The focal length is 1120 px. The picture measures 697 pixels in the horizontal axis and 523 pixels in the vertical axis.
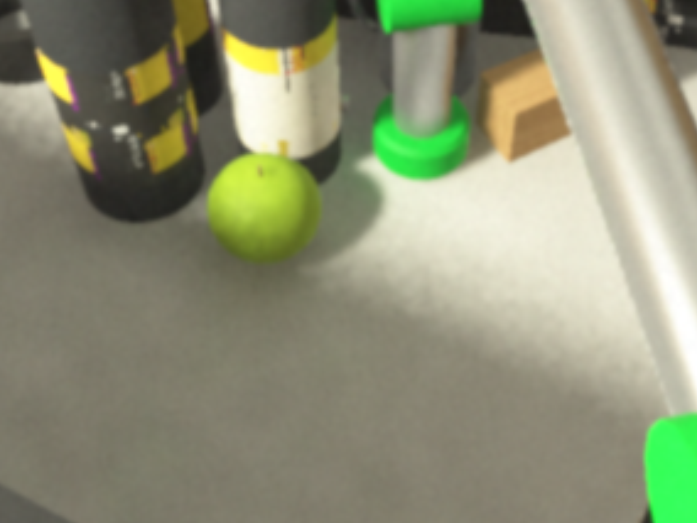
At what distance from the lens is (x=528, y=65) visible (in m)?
0.840

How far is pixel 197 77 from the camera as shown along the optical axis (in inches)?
33.89

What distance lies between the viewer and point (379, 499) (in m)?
0.712

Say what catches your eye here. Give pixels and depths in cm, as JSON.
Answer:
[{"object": "bottle", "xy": [101, 20], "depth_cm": 67.4}]

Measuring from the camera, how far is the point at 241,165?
0.776 meters

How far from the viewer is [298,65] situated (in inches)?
29.12

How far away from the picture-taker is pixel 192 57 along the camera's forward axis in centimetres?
84.2

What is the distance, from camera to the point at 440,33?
0.743 metres

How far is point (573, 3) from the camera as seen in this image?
39.5 cm
